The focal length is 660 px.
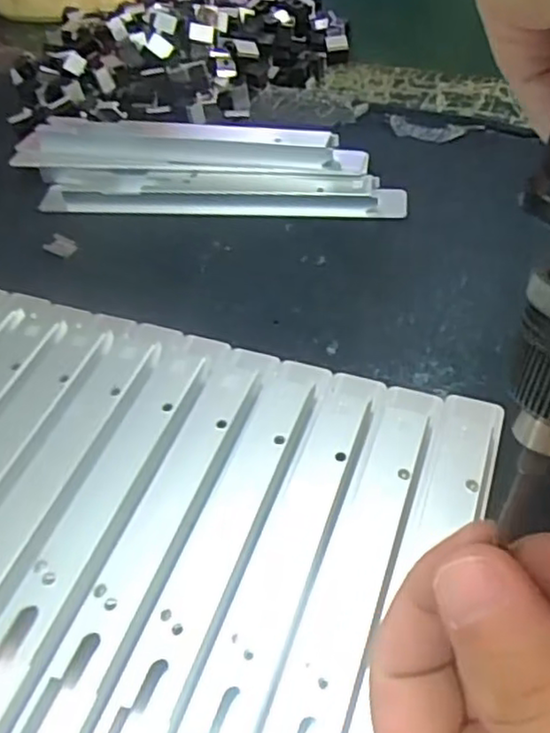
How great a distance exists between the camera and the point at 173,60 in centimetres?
46.2

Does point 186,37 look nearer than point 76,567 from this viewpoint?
No

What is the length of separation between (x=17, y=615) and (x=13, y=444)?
0.235 ft

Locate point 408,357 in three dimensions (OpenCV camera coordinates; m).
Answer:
(0.064, -0.005, 0.310)

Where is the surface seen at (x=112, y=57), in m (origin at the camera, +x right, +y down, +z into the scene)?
(-0.112, -0.215, 0.460)

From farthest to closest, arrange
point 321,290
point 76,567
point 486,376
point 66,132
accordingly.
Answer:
point 66,132 → point 321,290 → point 486,376 → point 76,567

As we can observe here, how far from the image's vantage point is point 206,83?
45.5 centimetres

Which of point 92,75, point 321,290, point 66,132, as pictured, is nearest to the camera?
point 321,290

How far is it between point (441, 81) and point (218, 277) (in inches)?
9.81

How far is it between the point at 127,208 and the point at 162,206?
2.2 cm

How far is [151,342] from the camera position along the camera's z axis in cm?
31.7

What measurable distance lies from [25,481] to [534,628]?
0.674 feet

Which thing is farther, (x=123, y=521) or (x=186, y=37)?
(x=186, y=37)

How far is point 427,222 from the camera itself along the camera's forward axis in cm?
37.0

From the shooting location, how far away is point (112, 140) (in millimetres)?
407

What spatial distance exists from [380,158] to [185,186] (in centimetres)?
12.3

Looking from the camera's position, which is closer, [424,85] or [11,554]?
[11,554]

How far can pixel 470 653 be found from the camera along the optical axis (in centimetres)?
14.3

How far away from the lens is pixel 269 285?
35.1 centimetres

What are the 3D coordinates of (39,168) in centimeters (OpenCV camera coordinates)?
(-14.4, -12.3, 41.6)

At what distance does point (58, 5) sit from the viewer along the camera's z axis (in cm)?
56.9

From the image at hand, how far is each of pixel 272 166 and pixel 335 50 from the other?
0.562ft

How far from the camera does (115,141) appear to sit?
0.406m
